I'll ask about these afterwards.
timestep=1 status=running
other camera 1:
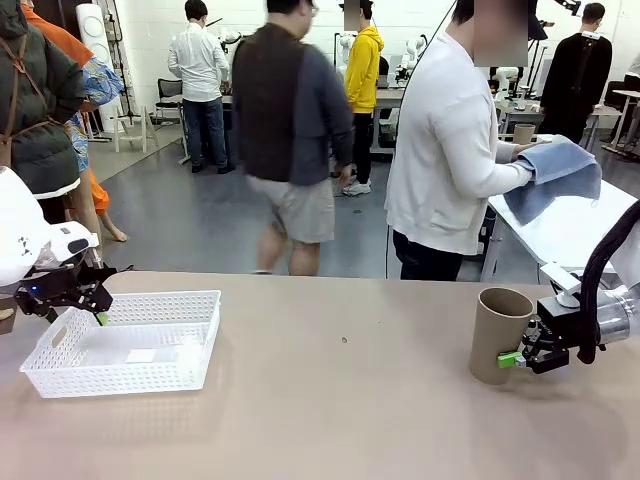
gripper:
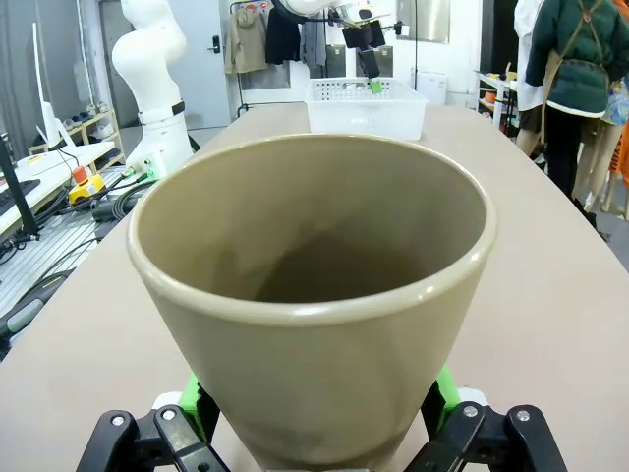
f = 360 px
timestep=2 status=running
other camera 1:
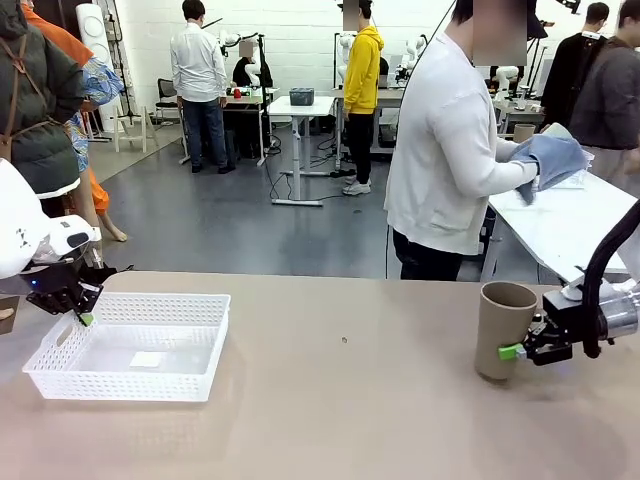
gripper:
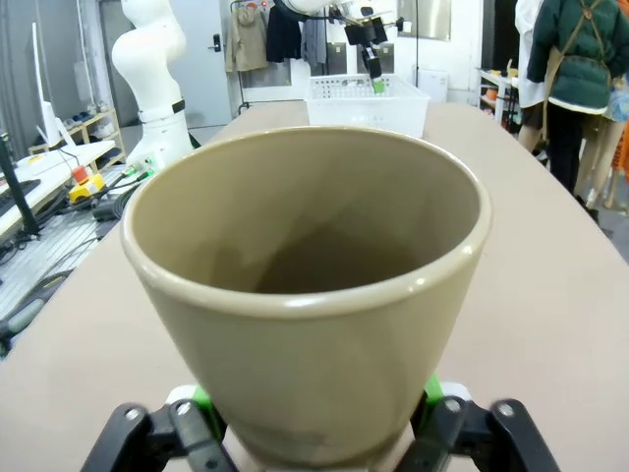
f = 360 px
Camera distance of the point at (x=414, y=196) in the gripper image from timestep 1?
About 10.6 centimeters.
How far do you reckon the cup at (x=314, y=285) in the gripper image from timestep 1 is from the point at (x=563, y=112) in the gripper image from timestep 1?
It's about 179.5 centimeters.
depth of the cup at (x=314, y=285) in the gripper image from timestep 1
It's roughly 13.9 centimeters from the lens.
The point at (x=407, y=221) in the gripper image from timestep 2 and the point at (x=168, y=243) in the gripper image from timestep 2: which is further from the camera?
It's the point at (x=407, y=221) in the gripper image from timestep 2.
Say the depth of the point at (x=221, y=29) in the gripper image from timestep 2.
Estimated at 309.1 centimeters.
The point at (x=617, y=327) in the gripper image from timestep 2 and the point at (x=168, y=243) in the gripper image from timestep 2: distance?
Approximately 32.1 centimeters.
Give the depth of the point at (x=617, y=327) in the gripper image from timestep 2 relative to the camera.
Somewhere near 21.3 centimeters.
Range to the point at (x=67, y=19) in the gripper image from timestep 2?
Approximately 216.8 centimeters.
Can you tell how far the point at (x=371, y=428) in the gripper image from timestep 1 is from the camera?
Somewhere near 8.0 centimeters.
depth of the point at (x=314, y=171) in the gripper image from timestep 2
About 11.7 centimeters from the camera.
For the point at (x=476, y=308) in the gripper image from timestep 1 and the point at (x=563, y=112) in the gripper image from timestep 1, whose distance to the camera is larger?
The point at (x=563, y=112) in the gripper image from timestep 1, by depth.
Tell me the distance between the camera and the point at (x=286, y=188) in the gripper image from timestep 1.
I'd estimate 11.8 centimeters.
